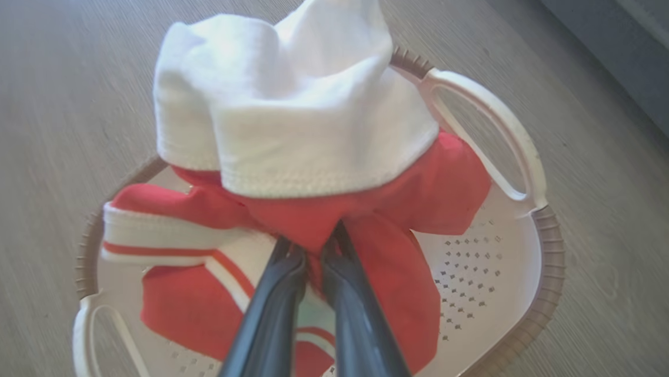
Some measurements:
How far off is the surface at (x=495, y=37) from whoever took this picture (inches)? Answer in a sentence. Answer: The surface at (x=495, y=37) has a depth from the camera of 14.4 inches.
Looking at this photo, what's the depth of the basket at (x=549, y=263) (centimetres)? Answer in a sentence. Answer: The estimated depth of the basket at (x=549, y=263) from the camera is 17.1 centimetres.
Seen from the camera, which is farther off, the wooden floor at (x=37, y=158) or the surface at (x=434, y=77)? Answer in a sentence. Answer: Of the wooden floor at (x=37, y=158) and the surface at (x=434, y=77), the one sitting further away is the wooden floor at (x=37, y=158).
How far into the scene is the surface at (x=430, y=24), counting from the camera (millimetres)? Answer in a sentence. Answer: From where the picture was taken, the surface at (x=430, y=24) is about 375 millimetres away.
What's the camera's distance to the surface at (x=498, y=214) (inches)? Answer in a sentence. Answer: Relative to the camera, the surface at (x=498, y=214) sits at a depth of 7.7 inches.
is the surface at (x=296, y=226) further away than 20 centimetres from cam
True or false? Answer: false
